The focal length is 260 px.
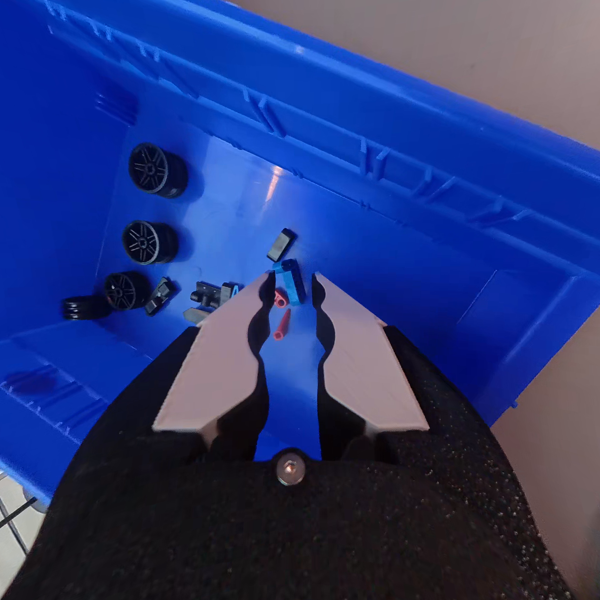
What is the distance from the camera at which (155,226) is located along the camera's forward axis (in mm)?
179

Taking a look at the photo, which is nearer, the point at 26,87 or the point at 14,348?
the point at 26,87

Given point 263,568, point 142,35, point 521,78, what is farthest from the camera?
point 521,78

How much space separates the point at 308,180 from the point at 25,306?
217 mm

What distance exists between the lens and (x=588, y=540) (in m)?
0.165

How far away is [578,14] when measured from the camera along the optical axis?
0.124 meters

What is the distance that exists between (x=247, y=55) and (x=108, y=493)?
4.44 inches

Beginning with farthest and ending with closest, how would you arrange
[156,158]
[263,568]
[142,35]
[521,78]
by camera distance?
[156,158], [521,78], [142,35], [263,568]

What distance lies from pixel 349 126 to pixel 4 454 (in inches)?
8.71

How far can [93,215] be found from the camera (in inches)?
7.68

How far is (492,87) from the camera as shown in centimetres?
13.7

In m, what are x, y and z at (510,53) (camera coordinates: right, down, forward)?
(0.106, -0.124, 0.132)

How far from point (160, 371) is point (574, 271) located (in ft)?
0.499

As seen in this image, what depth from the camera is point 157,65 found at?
4.32 inches

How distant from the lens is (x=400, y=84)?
0.202ft

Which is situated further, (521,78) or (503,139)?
(521,78)

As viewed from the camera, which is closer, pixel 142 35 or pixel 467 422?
pixel 467 422

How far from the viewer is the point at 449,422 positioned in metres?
0.064

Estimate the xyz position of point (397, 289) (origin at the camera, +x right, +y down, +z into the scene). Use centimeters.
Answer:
(6.1, -0.6, 16.3)

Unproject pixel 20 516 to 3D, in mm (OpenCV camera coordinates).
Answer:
(-1750, 1362, 1607)

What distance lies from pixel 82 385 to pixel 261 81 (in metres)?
0.212

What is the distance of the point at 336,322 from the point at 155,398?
0.063 m

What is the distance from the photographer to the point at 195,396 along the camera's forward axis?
0.070m
